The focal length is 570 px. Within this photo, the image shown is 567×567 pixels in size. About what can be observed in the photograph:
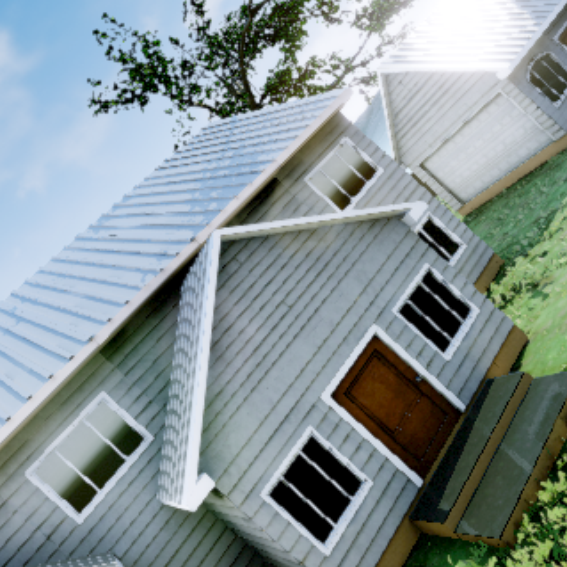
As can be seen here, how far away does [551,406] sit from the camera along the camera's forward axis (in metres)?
8.85

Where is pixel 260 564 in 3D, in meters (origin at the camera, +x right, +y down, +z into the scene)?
(-0.47, 5.47, 11.25)

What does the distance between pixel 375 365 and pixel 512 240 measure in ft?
28.4

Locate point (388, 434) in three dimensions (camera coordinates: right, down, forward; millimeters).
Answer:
(1760, 2551, 9796)

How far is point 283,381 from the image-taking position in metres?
9.38

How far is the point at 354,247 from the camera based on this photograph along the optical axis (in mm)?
10684

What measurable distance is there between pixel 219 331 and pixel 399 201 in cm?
775

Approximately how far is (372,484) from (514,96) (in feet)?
48.3

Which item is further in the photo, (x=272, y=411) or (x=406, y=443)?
(x=406, y=443)

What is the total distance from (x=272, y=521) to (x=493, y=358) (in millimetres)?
5166

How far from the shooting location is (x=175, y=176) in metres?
16.8

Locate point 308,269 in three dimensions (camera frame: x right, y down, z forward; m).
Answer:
(0.43, -0.27, 10.22)

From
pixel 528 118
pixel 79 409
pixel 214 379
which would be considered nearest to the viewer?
pixel 214 379

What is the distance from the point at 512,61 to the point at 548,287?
924 cm

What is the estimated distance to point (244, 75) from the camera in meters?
25.1

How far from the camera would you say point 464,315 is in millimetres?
11071

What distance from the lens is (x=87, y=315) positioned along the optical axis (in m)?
11.8

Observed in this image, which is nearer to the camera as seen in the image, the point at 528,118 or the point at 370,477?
the point at 370,477

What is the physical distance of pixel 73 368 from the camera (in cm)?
1061

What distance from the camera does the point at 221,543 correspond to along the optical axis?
36.5ft

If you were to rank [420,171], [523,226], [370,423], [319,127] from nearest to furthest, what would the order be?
[370,423] < [319,127] < [523,226] < [420,171]

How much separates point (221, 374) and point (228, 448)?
115 cm

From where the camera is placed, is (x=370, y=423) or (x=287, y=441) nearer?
(x=287, y=441)
